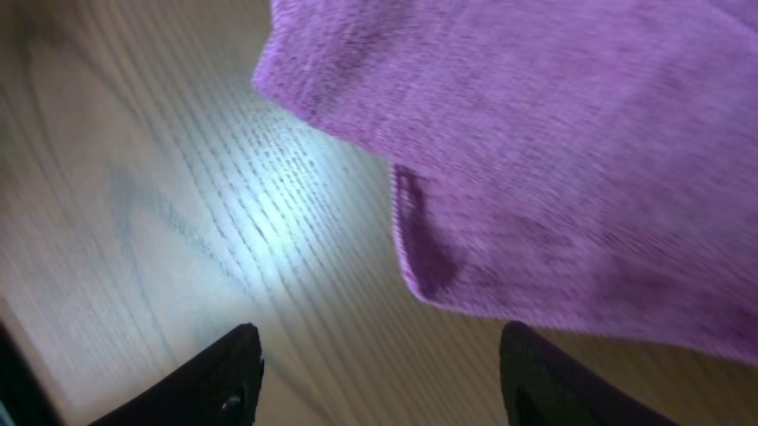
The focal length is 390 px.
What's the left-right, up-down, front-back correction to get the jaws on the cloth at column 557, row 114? About 6.5 centimetres to the right, 4.6 centimetres up and 6.9 centimetres forward.
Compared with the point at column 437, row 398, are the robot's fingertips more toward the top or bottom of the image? The robot's fingertips are nearer the top of the image than the point at column 437, row 398.
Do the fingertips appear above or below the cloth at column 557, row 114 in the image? In the image, the fingertips are below the cloth at column 557, row 114.
